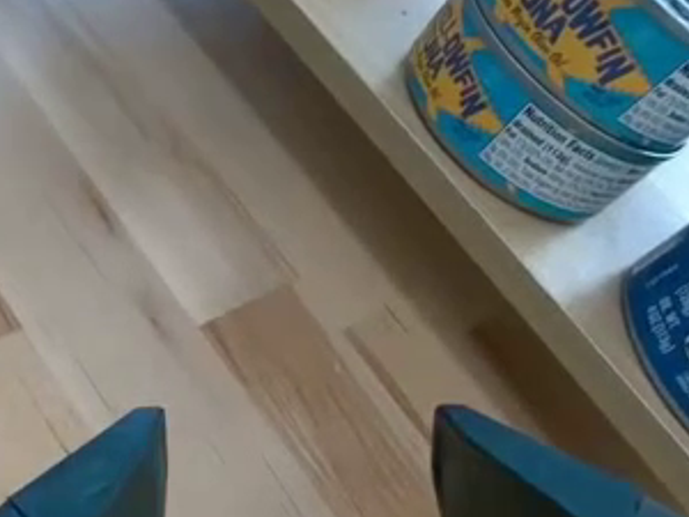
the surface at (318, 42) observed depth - 242 millimetres.
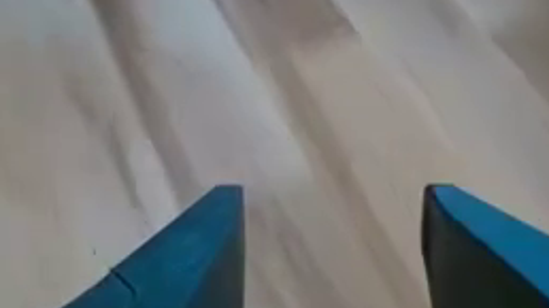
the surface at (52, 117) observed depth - 237 millimetres.
